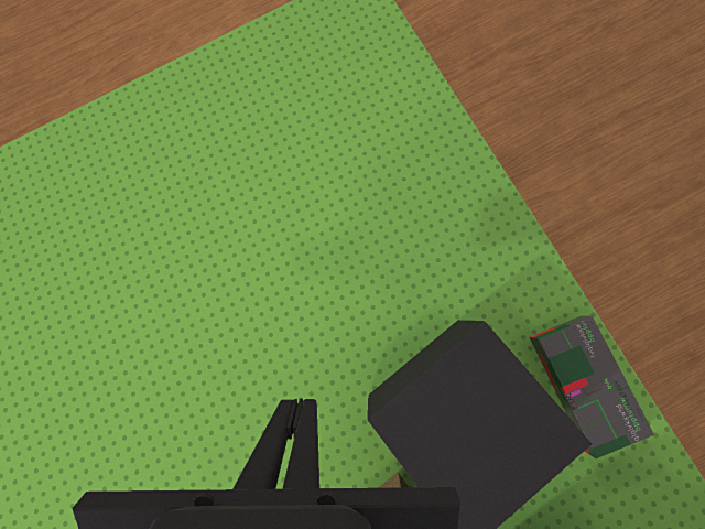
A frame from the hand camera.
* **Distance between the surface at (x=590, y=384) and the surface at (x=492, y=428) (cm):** 10.3 cm
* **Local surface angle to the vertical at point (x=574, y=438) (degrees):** 90°
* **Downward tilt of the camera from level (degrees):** 81°
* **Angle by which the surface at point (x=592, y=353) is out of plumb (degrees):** 90°
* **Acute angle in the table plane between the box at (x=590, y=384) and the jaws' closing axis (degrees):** 69°
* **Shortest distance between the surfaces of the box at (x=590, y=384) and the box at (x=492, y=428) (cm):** 1.9 cm
